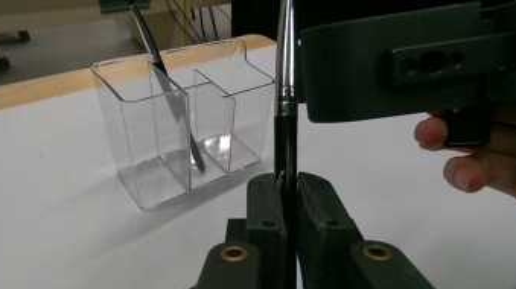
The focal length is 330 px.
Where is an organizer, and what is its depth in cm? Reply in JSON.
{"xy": [201, 104], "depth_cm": 23.1}
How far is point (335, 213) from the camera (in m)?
0.078
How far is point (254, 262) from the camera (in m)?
0.066
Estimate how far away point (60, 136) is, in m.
0.322
